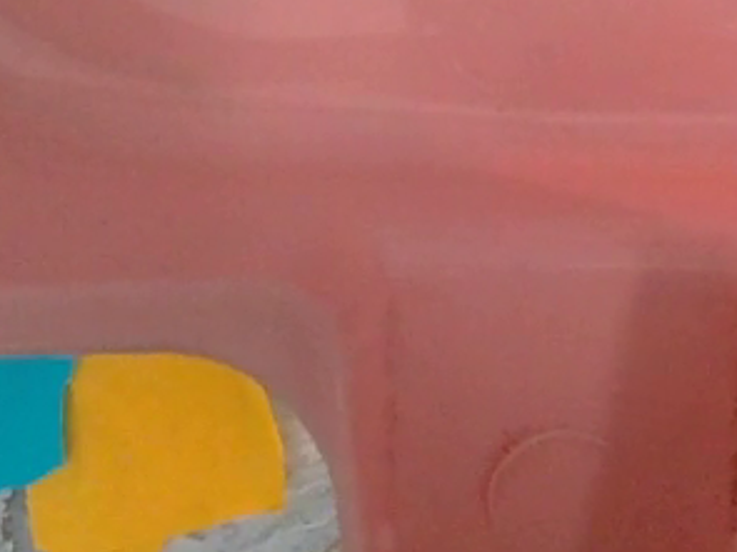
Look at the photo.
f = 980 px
Checking the surface at [608, 121] against the surface at [316, 525], the farther from the camera turns out to be the surface at [316, 525].
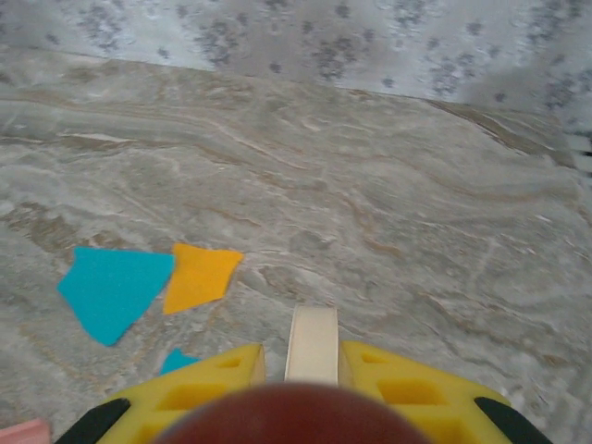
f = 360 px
Checking the surface at [154, 45] against the surface at [134, 384], the farther from the camera turns out to be the surface at [154, 45].
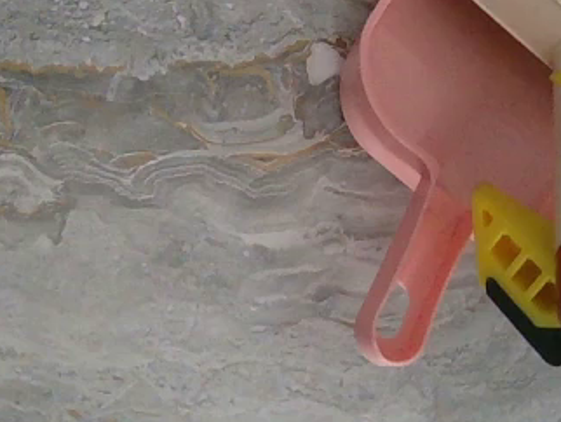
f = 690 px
Checking the surface at [523, 421] against the surface at [103, 176], the farther from the camera turns out to be the surface at [523, 421].
